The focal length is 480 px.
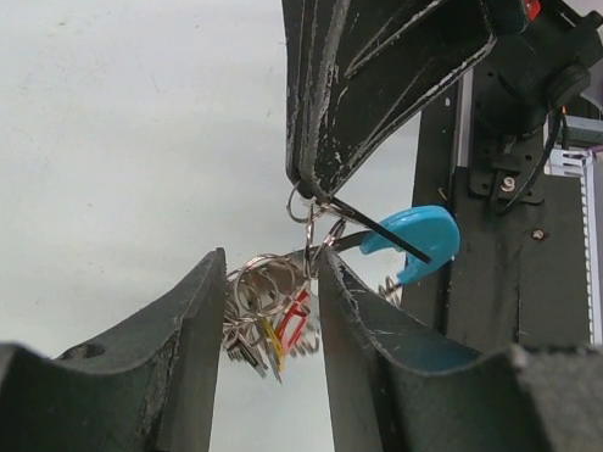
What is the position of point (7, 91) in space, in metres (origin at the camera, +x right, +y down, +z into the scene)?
(-0.357, -0.163, 0.550)

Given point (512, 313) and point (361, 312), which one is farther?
point (512, 313)

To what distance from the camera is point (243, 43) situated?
57.0 cm

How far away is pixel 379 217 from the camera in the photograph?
47.4 cm

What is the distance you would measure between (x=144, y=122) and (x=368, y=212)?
0.270 meters

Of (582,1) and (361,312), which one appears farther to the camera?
(582,1)

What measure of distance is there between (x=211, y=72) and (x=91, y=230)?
23.0cm

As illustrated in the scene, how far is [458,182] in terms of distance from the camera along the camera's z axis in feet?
1.576

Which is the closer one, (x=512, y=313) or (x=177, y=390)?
(x=177, y=390)

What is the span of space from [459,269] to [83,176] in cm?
39.6

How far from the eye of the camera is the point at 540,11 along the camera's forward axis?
37.8 centimetres

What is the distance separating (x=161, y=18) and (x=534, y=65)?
17.45 inches

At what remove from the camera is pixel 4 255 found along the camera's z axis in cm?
46.5

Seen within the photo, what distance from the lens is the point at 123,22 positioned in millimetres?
591

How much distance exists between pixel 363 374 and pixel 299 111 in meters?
0.086

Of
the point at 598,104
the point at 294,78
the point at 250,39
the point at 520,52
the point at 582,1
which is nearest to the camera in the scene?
the point at 294,78

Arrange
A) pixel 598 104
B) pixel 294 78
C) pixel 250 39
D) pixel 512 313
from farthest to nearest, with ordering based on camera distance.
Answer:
pixel 250 39 → pixel 598 104 → pixel 512 313 → pixel 294 78

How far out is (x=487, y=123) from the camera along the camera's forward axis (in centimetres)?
48.8

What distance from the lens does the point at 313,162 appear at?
13.8 cm

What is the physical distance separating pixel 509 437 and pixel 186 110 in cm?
53.6

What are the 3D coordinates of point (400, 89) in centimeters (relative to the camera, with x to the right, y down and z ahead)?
(3.2, -4.4, 15.3)

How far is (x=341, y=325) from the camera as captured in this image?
3.89 inches

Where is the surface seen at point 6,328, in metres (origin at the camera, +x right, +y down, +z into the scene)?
(-0.277, 0.096, 0.434)
